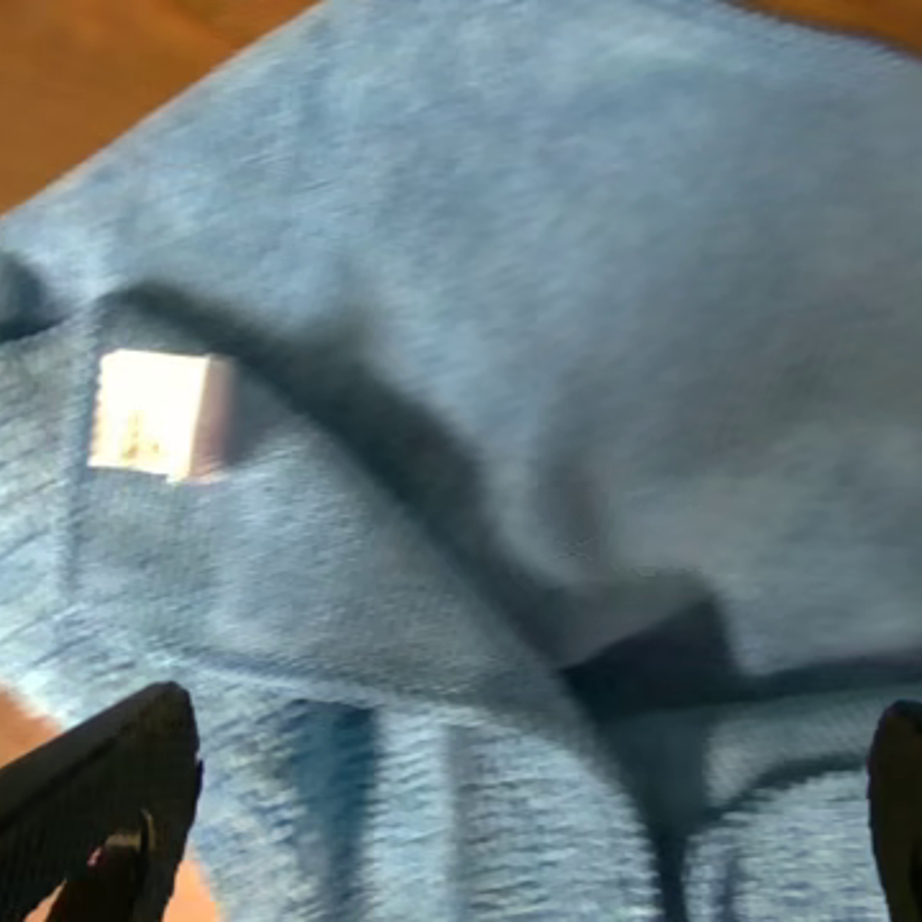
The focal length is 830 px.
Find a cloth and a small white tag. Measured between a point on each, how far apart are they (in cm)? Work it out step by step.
Cloth: pixel (790, 400), depth ≈ 14.8 cm
Small white tag: pixel (165, 393), depth ≈ 14.7 cm
Difference across the image ≈ 11.1 cm
Depth difference = 14.8 − 14.7 = 0.1 cm
Straight-line distance = √(difference across the image² + depth difference²) = √(11.1² + 0.1²) = 11.1 cm
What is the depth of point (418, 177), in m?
0.162
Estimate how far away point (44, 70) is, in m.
0.181
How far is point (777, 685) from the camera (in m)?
0.150
